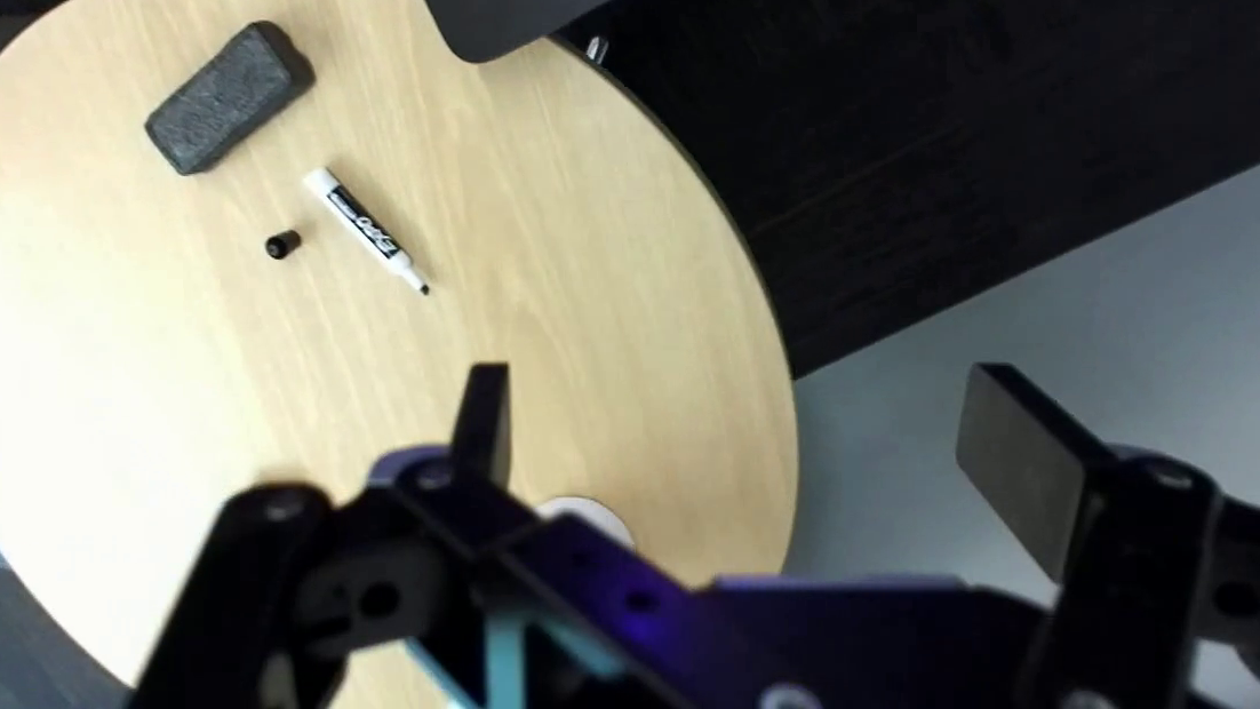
**Question:** Using the wrist camera's axes, express the position of the dark grey eraser @ (229, 98) relative to the uncapped white marker @ (367, 230) as left/right, up/down and forward/back distances.
**Answer:** Left by 91 millimeters, up by 90 millimeters, back by 24 millimeters.

**Question:** Does the dark grey eraser @ (229, 98) span more than 20 millimeters in width?
**Answer:** Yes.

